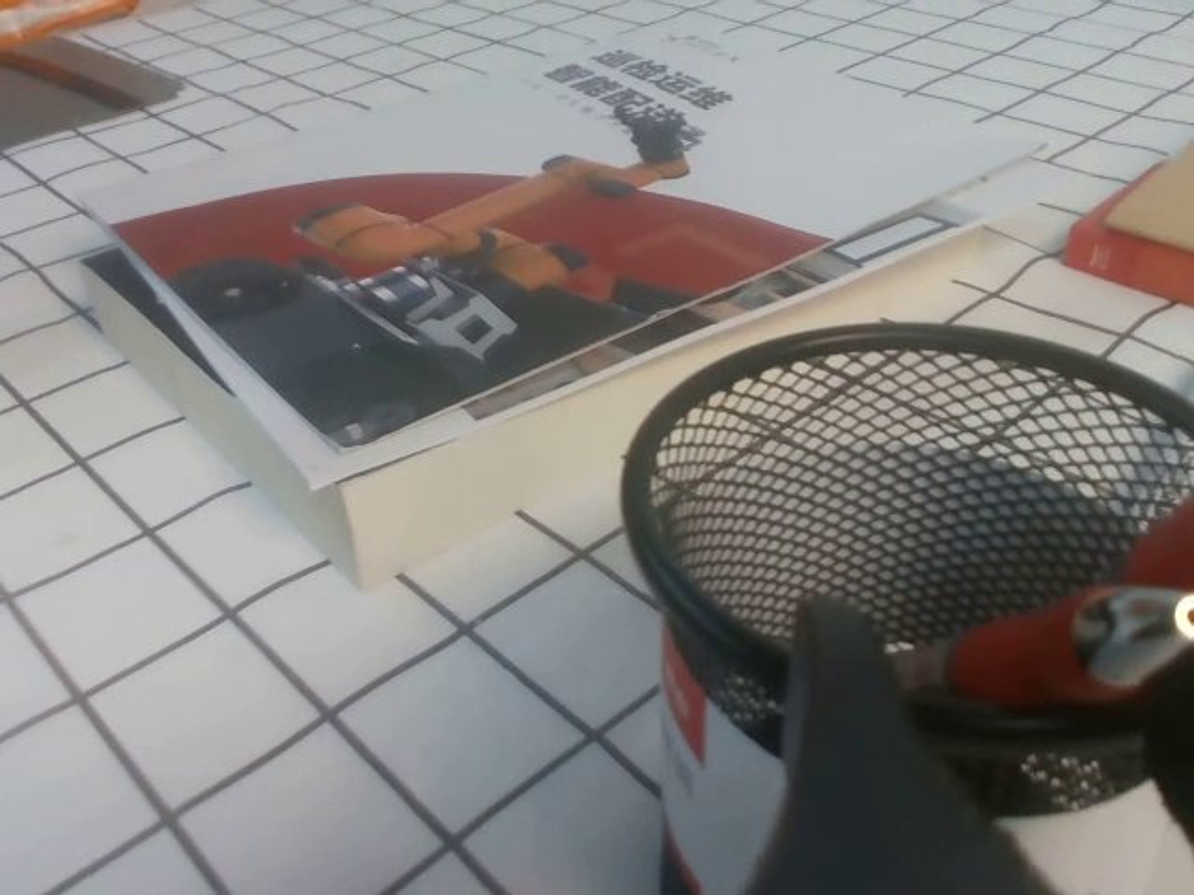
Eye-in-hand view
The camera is 199 mm above the table.
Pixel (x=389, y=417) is 36 mm above the table.
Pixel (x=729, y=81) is 43 mm above the table.
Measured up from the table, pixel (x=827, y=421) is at 82 mm.
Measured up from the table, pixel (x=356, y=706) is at 0 mm.
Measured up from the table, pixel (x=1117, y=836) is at 66 mm.
